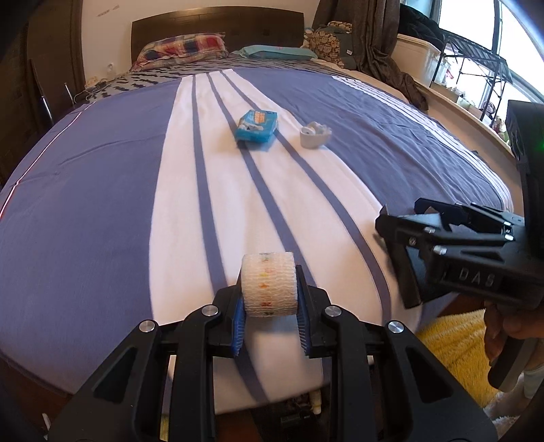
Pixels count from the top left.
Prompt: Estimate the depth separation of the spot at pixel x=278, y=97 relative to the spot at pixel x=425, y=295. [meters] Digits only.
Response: 0.290

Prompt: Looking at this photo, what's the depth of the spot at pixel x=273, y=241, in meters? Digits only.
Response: 0.146

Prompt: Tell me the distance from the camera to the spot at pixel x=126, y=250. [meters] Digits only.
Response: 0.132

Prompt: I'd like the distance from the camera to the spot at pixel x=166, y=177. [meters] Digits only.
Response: 0.192

